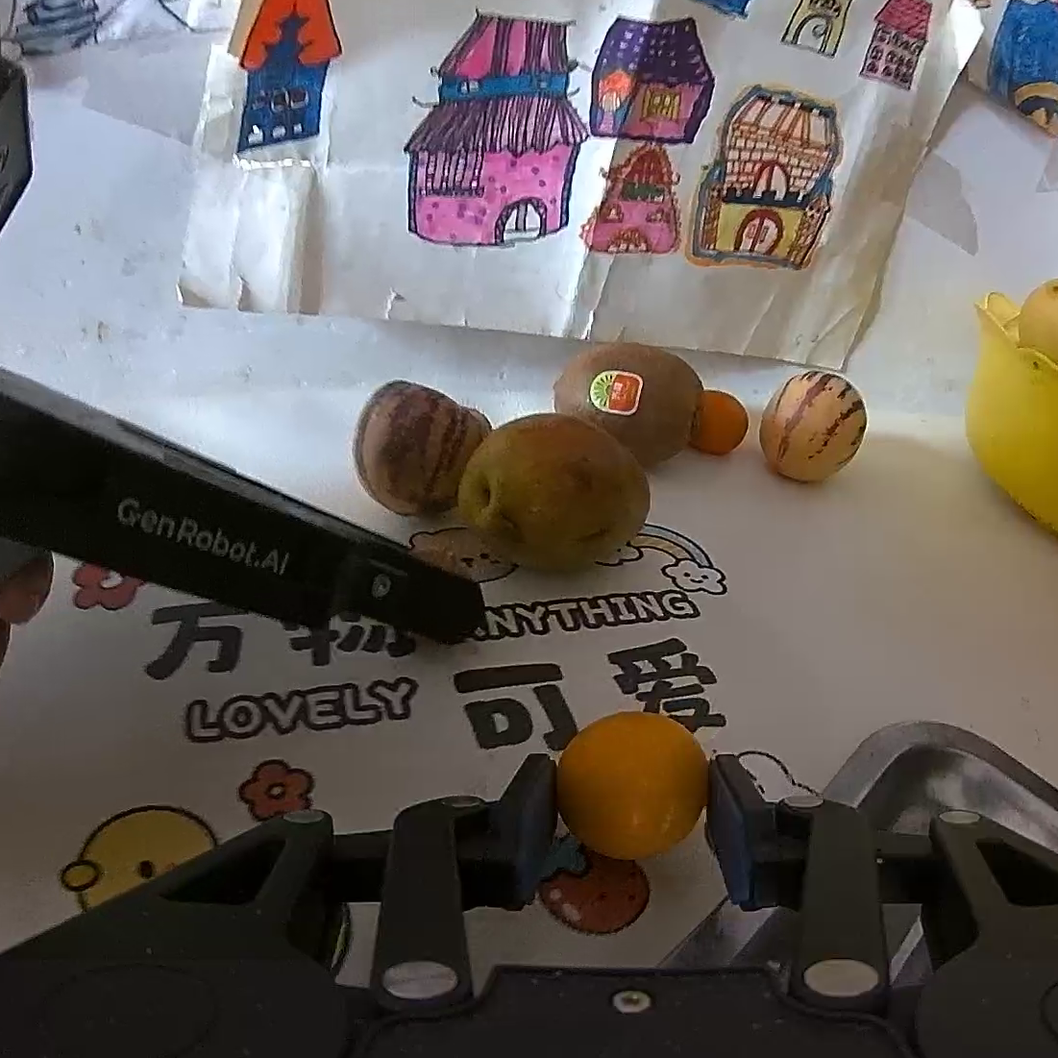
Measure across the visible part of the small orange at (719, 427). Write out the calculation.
Real size ~ 3.1 cm
Edges: (714, 455), (727, 393)
Size in pixels = sqrt((727 - 714)**2 + (455 - 393)**2) = 63 px
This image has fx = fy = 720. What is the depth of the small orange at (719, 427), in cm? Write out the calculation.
Depth = focal length * real size / size in pixels = 720 * 3.1 / 63 = 35.4 cm
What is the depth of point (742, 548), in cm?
28.5
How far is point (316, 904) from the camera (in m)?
0.071
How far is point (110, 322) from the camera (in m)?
0.249
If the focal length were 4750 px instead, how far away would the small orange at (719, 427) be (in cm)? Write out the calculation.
Depth = focal length * real size / size in pixels = 4750 * 3.1 / 63 = 233.7 cm
